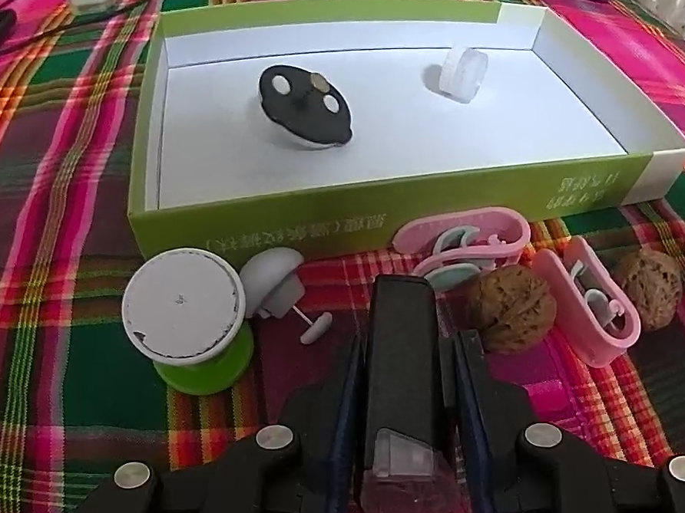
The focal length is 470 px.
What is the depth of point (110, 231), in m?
0.155
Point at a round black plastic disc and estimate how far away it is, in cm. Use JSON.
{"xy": [305, 110], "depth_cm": 19.1}
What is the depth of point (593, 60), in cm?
25.5
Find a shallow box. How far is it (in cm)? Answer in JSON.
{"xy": [557, 134], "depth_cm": 24.2}
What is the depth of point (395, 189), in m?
0.148
